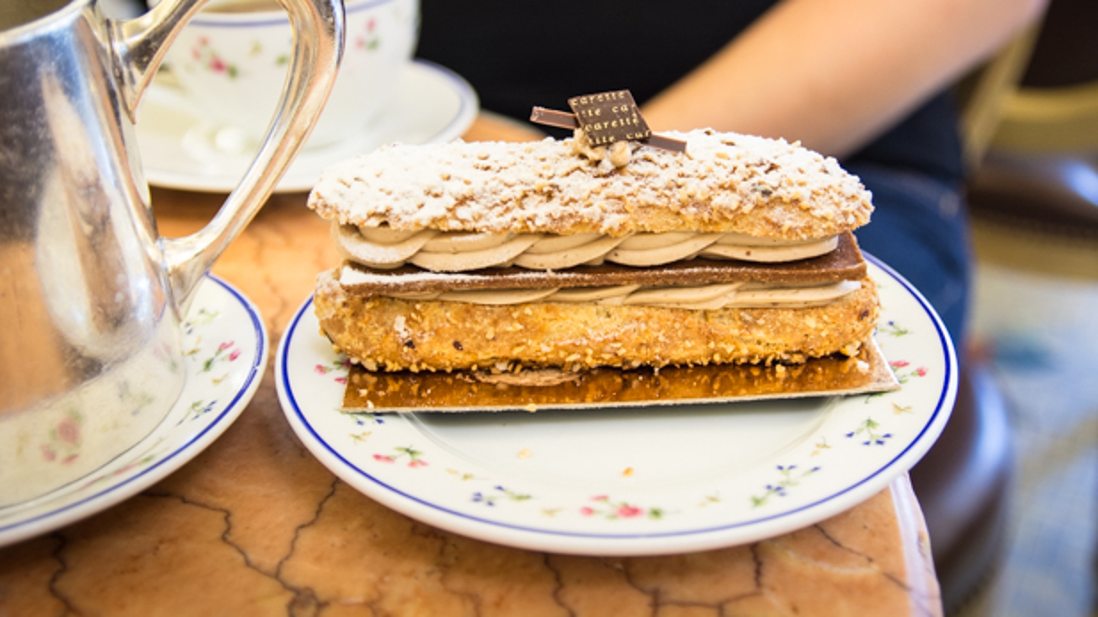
A straight line from the teacup at (262, 43) to the mille-feuille pastry at (593, 253) would be 17.7 cm long.
The z-distance from the camera to the teacup at (262, 43) is 46.2 cm.
The mille-feuille pastry at (593, 253) is at a depth of 34.1 cm.
